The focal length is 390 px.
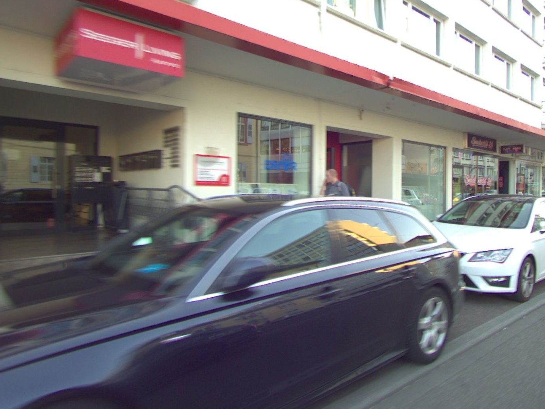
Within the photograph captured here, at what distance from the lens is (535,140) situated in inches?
608

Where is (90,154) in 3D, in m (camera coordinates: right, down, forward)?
(-3.98, -1.05, 8.88)

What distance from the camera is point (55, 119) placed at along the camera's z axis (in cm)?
862

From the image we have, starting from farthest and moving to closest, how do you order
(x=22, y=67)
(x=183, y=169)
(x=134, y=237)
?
(x=183, y=169), (x=22, y=67), (x=134, y=237)

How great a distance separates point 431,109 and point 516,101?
863cm

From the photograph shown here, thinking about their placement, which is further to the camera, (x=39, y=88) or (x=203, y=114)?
(x=203, y=114)

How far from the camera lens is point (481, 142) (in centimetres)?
1331

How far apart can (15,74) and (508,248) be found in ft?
22.1

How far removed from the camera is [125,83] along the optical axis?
17.9 feet

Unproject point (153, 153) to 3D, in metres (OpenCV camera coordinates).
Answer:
(-2.18, -0.91, 7.35)

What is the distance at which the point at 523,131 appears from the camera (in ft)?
43.1

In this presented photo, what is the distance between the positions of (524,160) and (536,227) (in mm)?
12799

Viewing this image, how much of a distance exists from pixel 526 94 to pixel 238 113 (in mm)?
15617

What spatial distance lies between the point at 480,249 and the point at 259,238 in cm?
313

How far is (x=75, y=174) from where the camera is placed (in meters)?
8.70

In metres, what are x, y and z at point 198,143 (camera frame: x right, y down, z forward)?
(-1.24, -0.99, 6.73)

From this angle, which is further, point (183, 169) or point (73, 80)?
point (183, 169)

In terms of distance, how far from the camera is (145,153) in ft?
24.9

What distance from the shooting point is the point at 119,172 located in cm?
914

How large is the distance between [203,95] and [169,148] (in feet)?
3.64

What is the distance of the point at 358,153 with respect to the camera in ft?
49.7

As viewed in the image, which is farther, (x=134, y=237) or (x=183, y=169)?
(x=183, y=169)

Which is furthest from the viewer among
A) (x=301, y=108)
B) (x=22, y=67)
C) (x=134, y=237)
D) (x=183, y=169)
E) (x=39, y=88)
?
(x=301, y=108)
